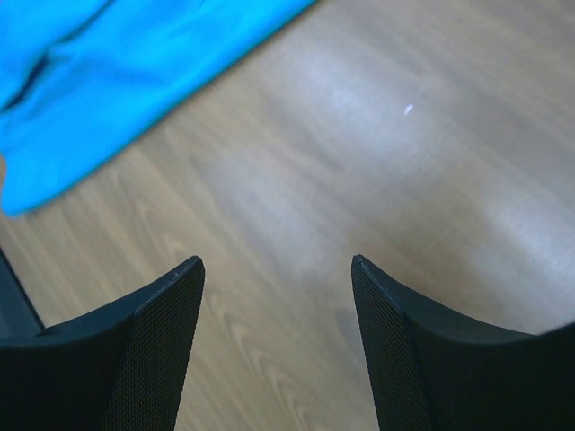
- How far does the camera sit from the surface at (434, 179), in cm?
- Approx. 20 centimeters.
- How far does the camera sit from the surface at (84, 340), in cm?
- Approx. 7 centimeters.
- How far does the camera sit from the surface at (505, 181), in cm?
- Approx. 18 centimeters.
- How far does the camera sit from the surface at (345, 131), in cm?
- Approx. 22 centimeters.
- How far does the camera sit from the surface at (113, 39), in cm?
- Approx. 30 centimeters.
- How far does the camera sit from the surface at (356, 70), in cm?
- Approx. 22 centimeters.
